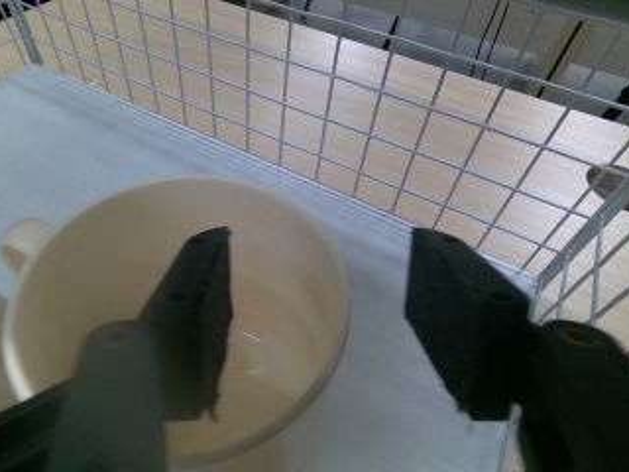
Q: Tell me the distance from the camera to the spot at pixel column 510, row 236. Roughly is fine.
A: Roughly 27 cm from the viewpoint.
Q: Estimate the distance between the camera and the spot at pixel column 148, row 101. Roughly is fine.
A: Close to 32 cm.
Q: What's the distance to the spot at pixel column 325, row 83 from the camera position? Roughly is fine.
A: Its depth is about 37 cm.
